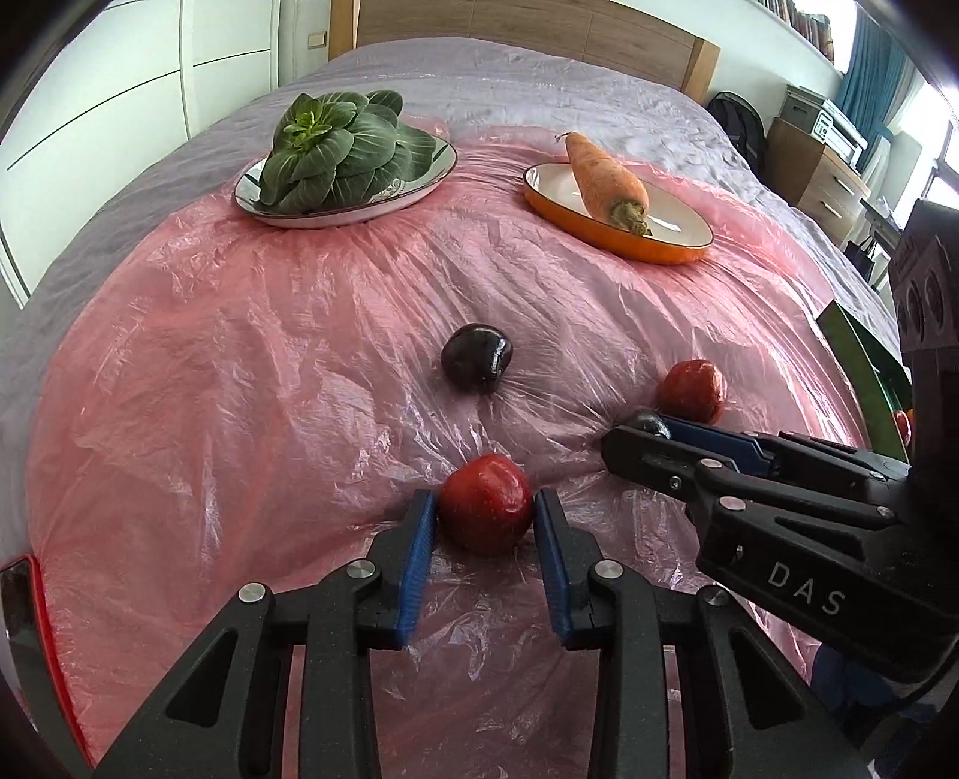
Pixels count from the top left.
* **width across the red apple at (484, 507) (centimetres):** 3.0
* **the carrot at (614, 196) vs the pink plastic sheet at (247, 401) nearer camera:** pink plastic sheet
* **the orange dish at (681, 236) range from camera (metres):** 0.252
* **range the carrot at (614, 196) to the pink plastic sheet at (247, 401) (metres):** 0.254
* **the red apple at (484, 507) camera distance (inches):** 4.3
